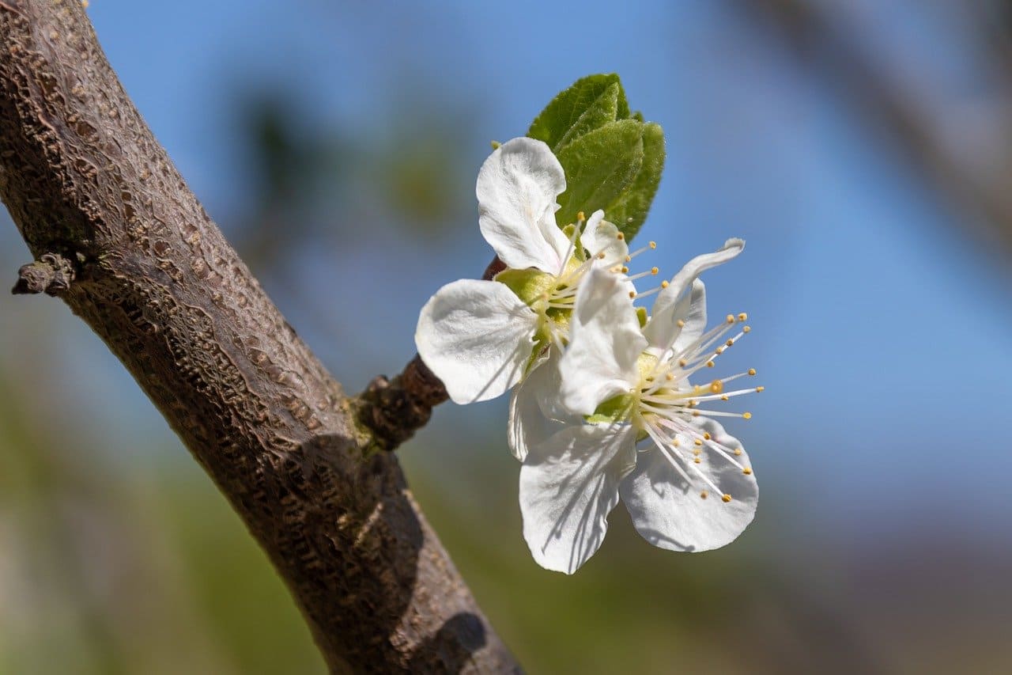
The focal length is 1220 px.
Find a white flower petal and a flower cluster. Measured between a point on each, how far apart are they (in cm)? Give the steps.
White flower petal: pixel (600, 343), depth ≈ 9.5 cm
Flower cluster: pixel (591, 372), depth ≈ 9.6 cm
Gap in the image plane ≈ 0.2 cm
Depth gap = 9.6 − 9.5 = 0.1 cm
Distance = √(gap in the image plane² + depth gap²) = √(0.2² + 0.1²) = 0.2 cm
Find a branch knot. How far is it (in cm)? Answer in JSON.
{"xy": [44, 276], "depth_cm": 9.0}
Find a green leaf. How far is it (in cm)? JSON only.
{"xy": [640, 186], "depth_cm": 10.6}
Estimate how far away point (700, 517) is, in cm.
10.9
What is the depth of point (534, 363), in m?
0.10
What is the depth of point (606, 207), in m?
0.11
